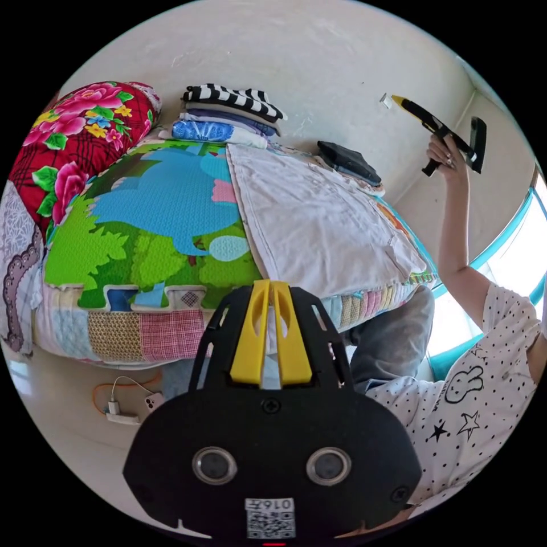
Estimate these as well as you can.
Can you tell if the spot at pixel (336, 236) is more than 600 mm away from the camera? no
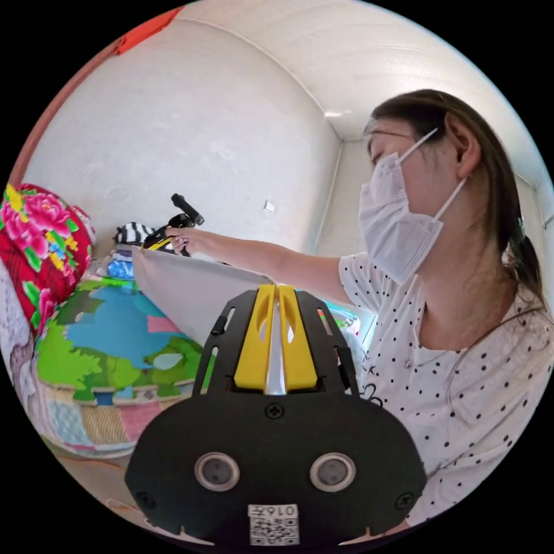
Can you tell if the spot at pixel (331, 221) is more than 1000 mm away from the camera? yes
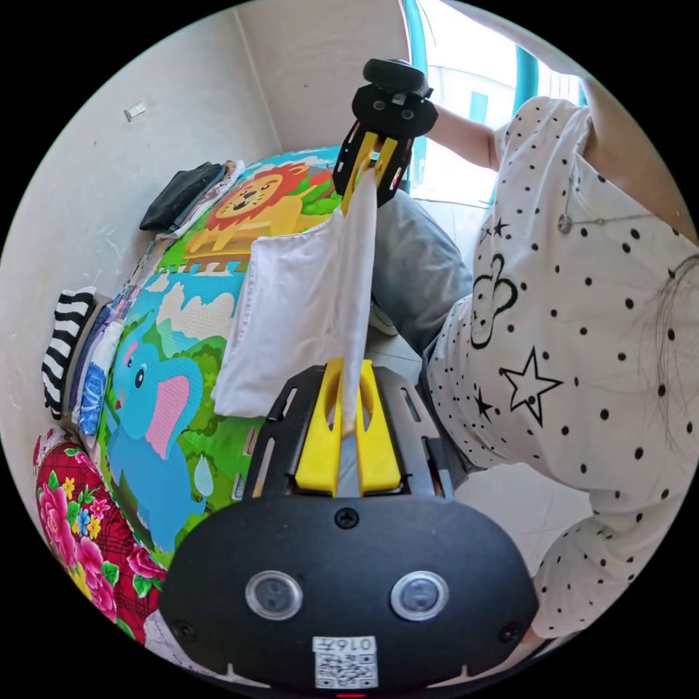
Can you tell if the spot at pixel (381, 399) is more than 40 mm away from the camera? yes
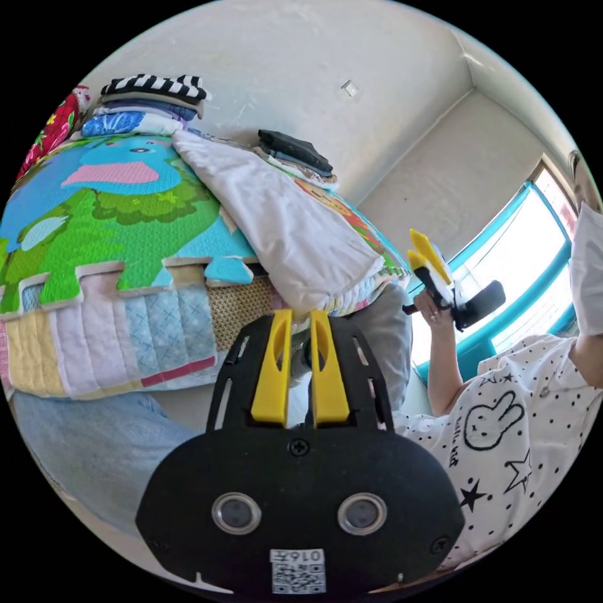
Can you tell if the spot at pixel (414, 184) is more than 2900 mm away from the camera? no
